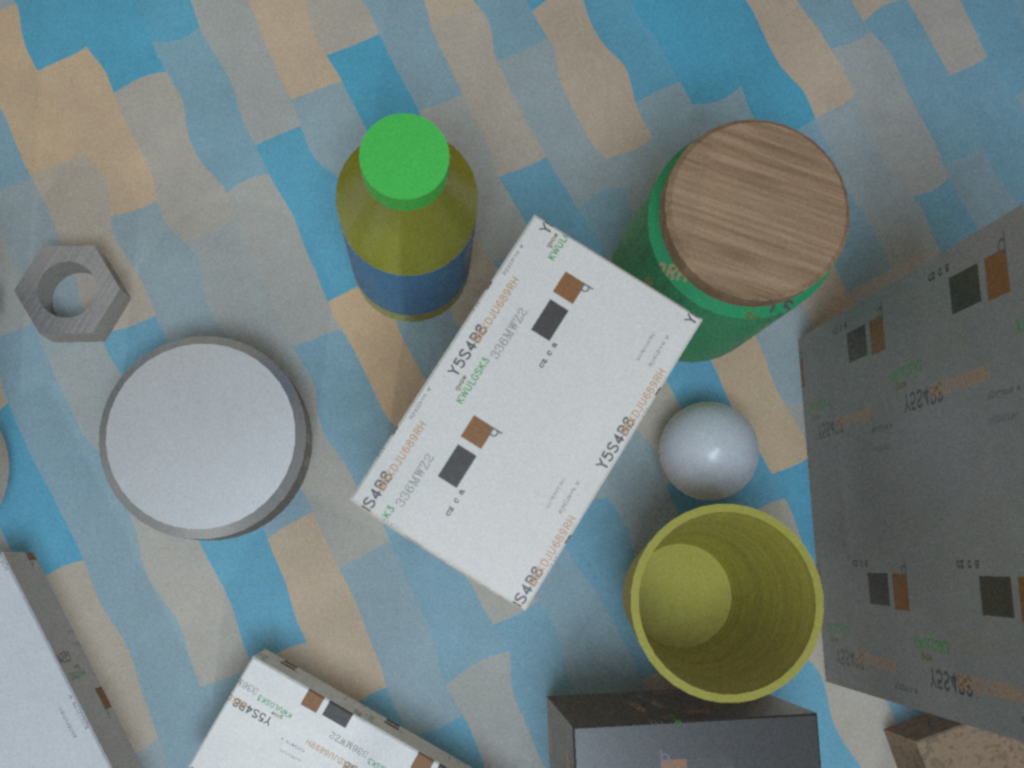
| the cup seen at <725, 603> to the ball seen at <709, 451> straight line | 76 mm |
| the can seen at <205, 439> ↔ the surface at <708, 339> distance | 211 mm |
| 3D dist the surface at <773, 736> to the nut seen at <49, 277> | 354 mm |
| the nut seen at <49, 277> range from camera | 515 mm |
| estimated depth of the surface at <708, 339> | 482 mm |
